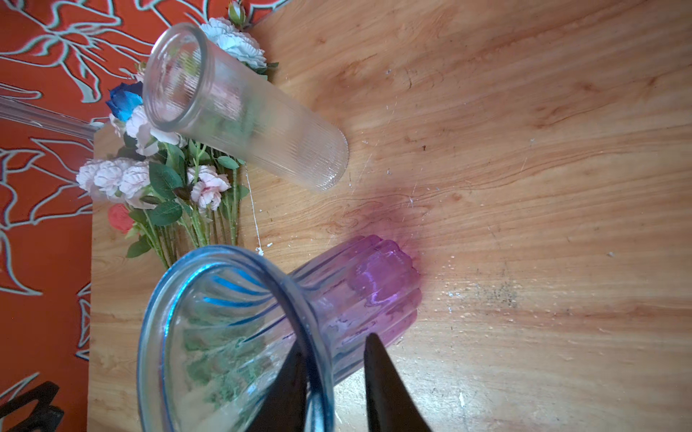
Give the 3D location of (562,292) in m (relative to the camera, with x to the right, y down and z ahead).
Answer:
(0.200, 0.070, 0.215)

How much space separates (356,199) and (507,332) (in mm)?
199

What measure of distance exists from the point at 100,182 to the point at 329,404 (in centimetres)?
53.0

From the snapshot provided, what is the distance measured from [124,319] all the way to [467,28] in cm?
77.5

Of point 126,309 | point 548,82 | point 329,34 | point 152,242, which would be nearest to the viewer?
point 548,82

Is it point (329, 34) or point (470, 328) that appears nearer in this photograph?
point (470, 328)

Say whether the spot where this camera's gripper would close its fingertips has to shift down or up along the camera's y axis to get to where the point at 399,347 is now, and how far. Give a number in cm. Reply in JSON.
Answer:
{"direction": "down", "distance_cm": 9.6}

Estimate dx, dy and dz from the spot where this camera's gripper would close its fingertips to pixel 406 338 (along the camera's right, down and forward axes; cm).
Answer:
(7.7, 8.5, 17.5)

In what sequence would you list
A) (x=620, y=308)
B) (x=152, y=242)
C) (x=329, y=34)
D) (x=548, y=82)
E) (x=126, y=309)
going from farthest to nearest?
(x=126, y=309) > (x=152, y=242) > (x=329, y=34) > (x=548, y=82) > (x=620, y=308)

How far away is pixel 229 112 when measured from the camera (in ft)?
0.562

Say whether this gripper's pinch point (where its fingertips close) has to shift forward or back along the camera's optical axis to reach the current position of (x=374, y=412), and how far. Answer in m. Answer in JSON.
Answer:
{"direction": "back", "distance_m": 0.025}

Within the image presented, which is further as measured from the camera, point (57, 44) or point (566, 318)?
point (57, 44)

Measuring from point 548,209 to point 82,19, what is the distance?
71.4 centimetres

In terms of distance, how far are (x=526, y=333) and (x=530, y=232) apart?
3.48 inches

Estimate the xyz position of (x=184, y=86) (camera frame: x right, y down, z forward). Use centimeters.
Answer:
(-10.4, -7.8, 16.5)

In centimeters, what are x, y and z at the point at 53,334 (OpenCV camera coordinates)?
(-67.6, 28.2, 57.4)

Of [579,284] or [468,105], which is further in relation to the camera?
[468,105]

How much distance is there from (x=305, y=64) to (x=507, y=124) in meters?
0.278

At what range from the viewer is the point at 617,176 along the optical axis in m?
0.206

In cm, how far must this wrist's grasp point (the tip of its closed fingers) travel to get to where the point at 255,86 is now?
17.7

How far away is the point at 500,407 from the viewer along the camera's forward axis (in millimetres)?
227

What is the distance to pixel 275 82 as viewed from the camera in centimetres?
38.6

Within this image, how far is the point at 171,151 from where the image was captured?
13.72 inches

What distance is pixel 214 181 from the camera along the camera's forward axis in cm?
36.1

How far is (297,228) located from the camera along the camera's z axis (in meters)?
0.345

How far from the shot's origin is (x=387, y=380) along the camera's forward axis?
6.9 centimetres

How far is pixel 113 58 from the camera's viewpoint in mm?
483
